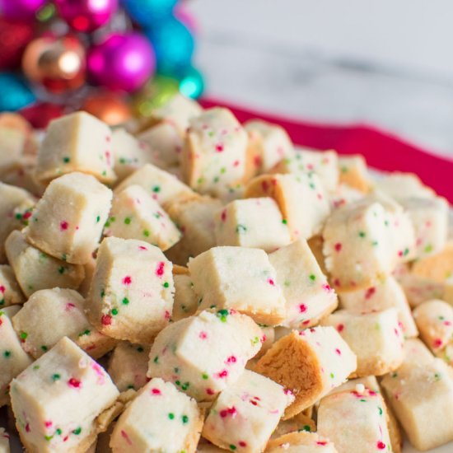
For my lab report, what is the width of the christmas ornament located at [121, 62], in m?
0.020 m
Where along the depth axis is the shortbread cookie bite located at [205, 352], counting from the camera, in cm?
23.2 cm
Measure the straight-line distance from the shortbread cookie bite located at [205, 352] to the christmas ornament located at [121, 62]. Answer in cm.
15.7 cm
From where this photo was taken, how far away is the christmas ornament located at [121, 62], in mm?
370 mm
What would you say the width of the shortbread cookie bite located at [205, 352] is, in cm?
1.5 cm
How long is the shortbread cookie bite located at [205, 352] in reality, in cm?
2.2 cm
